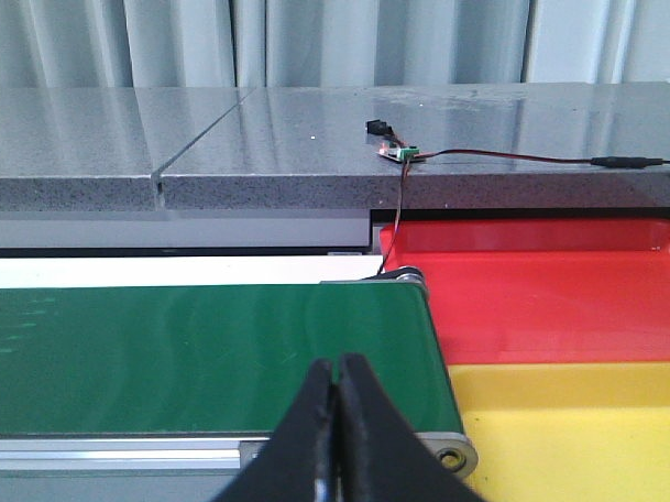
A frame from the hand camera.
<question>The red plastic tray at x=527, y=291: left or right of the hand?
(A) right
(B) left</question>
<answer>A</answer>
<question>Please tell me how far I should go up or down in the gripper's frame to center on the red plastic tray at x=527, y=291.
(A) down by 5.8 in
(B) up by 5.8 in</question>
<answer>A</answer>
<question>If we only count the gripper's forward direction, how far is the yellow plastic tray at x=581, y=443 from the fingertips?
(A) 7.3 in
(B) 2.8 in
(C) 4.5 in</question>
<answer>A</answer>
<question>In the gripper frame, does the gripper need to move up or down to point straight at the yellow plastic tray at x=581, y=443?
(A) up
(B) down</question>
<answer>B</answer>
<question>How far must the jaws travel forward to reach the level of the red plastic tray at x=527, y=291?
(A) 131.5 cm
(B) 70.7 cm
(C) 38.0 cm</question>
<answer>C</answer>
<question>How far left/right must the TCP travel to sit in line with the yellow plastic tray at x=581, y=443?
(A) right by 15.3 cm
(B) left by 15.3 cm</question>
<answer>A</answer>
